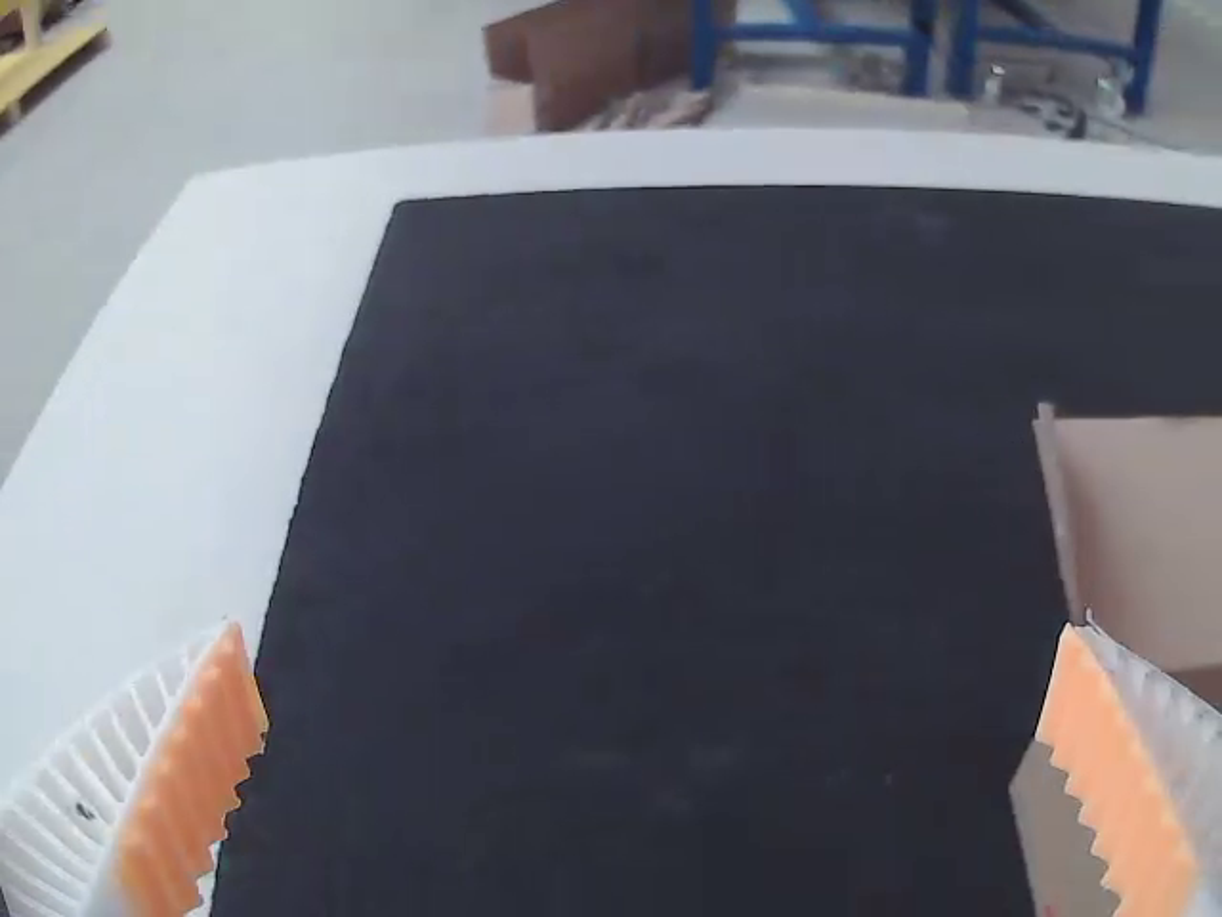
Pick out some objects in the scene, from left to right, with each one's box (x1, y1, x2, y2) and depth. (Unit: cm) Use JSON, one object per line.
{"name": "black mat", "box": [214, 189, 1222, 917], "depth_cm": 58.0}
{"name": "brown cardboard box", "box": [485, 0, 691, 130], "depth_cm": 270.2}
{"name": "blue metal rack", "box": [947, 0, 1163, 113], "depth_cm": 341.7}
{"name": "open cardboard box", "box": [1010, 405, 1222, 917], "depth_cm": 42.9}

